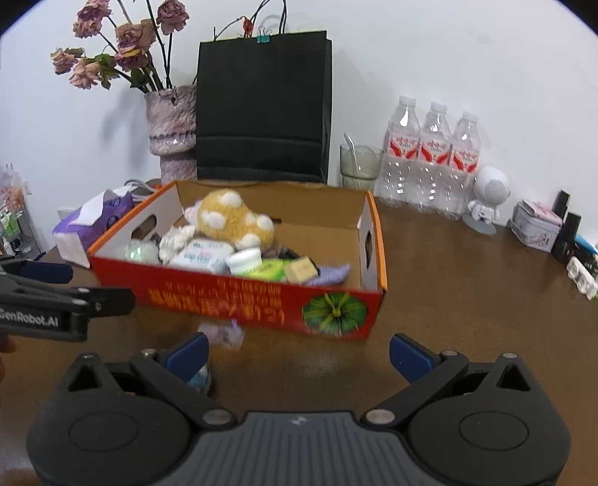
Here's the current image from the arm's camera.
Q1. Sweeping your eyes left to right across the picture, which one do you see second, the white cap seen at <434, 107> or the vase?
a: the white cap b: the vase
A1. a

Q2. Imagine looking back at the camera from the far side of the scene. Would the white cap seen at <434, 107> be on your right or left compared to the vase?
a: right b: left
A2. b

